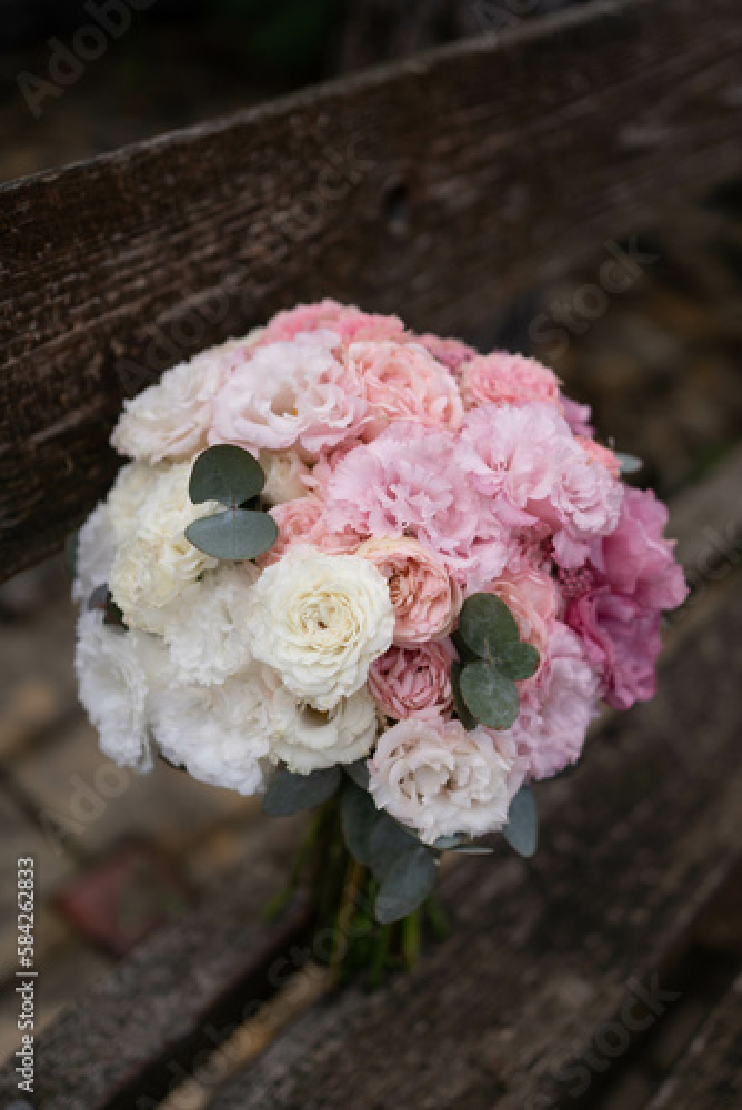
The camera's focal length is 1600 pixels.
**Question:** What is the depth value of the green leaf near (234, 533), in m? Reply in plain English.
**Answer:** From the lens, the green leaf near (234, 533) is about 0.638m away.

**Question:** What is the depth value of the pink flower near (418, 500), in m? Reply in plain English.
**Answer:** From the lens, the pink flower near (418, 500) is about 0.633m away.

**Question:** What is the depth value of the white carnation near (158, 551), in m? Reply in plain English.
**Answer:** From the lens, the white carnation near (158, 551) is about 0.651m away.

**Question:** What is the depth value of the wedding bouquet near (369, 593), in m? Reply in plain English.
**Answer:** From the lens, the wedding bouquet near (369, 593) is about 0.613m away.

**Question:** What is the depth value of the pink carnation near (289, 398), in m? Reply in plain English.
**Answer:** From the lens, the pink carnation near (289, 398) is about 0.670m away.

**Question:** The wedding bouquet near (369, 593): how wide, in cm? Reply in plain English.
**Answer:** The true width of the wedding bouquet near (369, 593) is 22.3cm.

